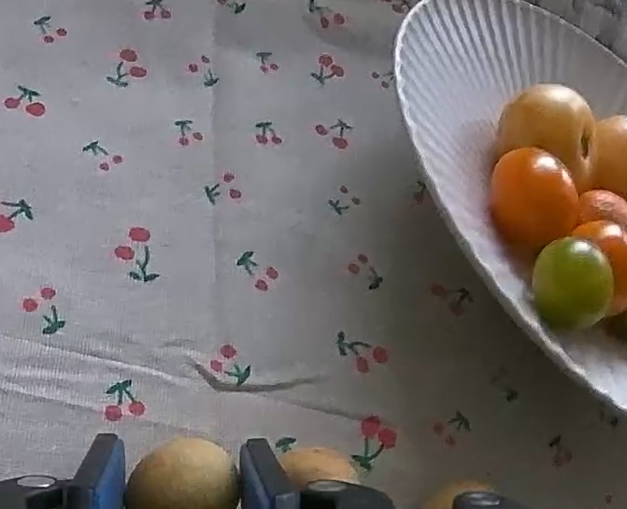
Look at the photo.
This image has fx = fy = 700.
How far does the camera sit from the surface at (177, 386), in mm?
185 mm.
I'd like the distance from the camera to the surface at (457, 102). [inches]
10.5 in.
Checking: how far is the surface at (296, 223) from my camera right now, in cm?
23.3 cm.
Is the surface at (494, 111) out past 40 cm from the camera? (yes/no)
No.
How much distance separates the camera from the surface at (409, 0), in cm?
33.3 cm.
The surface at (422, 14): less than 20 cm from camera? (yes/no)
No.
